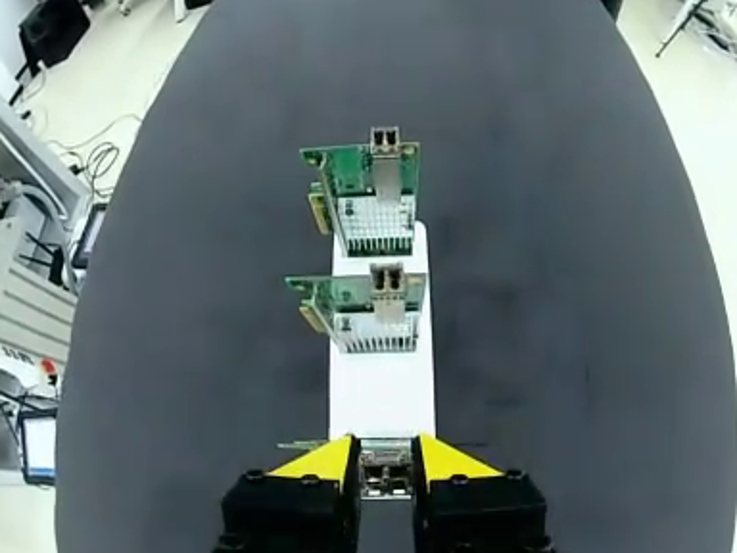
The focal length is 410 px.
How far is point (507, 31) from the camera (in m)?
0.46
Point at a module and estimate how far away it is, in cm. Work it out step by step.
Location: (365, 194)
Edges: (309, 192), (415, 192)
Span in pixels = 415 - 309 = 106 px
Physical span ≈ 6.6 cm
Depth = focal length × physical span / span in pixels = 410 × 6.6 / 106 = 25.5 cm
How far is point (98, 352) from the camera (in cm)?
31.9
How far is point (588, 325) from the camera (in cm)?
32.0
